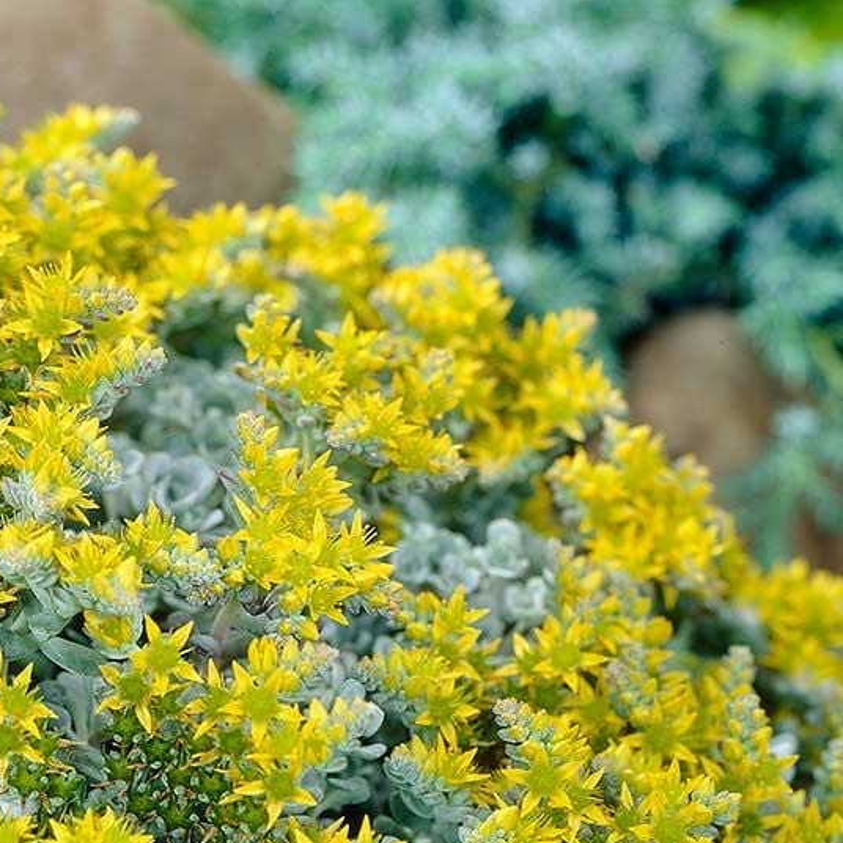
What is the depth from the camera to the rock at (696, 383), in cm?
145.4
